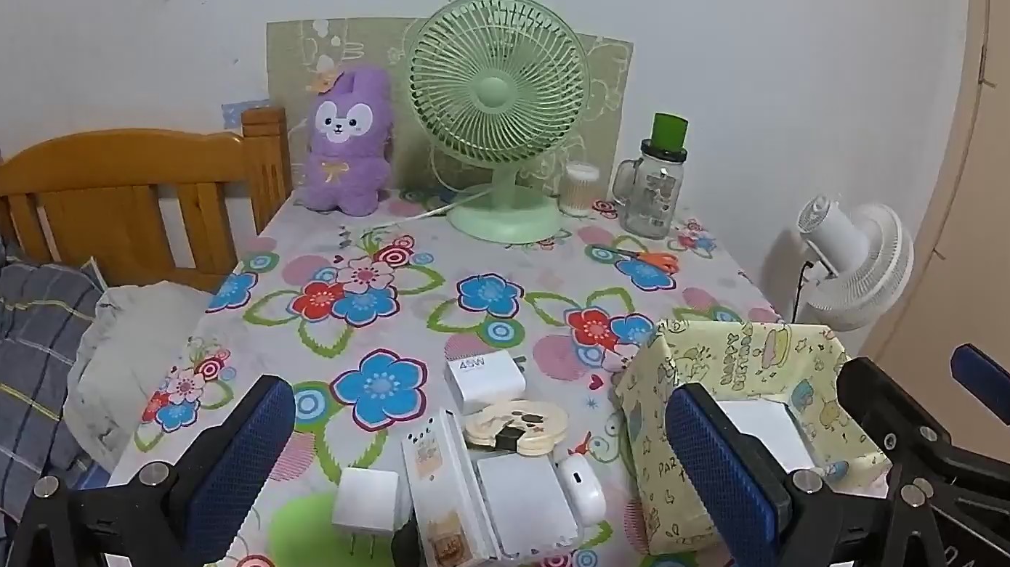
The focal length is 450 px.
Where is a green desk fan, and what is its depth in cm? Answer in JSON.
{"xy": [499, 80], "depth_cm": 46.1}
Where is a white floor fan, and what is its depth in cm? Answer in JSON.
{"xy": [862, 247], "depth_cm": 64.2}
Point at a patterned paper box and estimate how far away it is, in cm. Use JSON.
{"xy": [793, 365], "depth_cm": 33.2}
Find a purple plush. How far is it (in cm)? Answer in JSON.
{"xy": [349, 123], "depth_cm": 61.1}
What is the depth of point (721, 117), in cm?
71.4
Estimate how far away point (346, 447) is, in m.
0.314
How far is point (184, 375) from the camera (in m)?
0.345
